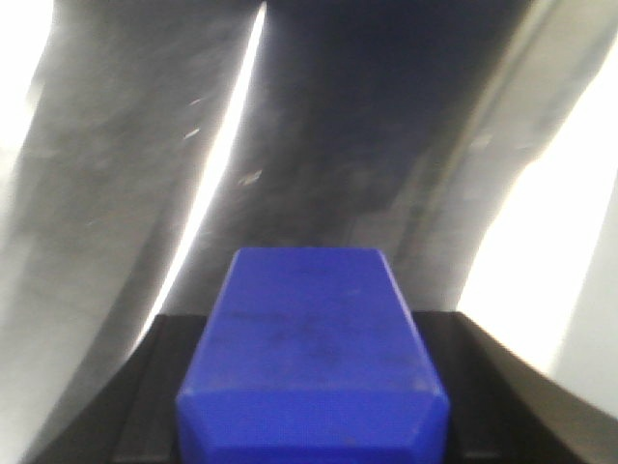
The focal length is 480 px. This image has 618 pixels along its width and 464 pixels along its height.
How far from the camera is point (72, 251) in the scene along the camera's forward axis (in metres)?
0.24

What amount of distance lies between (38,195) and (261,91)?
0.13m

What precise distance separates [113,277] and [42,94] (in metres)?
0.11

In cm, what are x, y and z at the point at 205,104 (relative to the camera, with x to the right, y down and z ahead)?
(-5.7, -6.1, 26.4)

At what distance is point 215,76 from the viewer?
10.55 inches

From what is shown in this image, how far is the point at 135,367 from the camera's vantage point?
9.1 centimetres

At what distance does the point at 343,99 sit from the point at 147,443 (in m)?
0.22

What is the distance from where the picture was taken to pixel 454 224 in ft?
0.83

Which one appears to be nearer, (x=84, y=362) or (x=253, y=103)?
(x=84, y=362)

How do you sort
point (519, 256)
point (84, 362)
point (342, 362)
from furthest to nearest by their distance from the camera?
1. point (519, 256)
2. point (84, 362)
3. point (342, 362)

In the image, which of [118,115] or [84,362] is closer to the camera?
[84,362]

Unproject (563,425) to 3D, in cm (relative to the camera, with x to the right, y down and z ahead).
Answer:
(3.6, 3.0, 6.8)

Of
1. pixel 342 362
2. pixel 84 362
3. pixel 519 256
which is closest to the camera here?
pixel 342 362

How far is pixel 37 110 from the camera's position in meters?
0.26

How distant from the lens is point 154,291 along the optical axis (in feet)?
0.78

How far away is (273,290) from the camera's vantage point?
3.91 inches

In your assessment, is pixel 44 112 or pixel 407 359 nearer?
pixel 407 359

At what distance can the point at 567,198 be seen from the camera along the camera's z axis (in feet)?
0.85

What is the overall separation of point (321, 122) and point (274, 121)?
2.5 cm

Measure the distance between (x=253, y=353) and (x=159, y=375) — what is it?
0.068 feet

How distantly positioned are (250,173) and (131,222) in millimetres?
66

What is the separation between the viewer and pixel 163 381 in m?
0.09

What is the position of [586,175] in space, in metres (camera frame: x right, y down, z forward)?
(0.150, -0.022, 0.262)
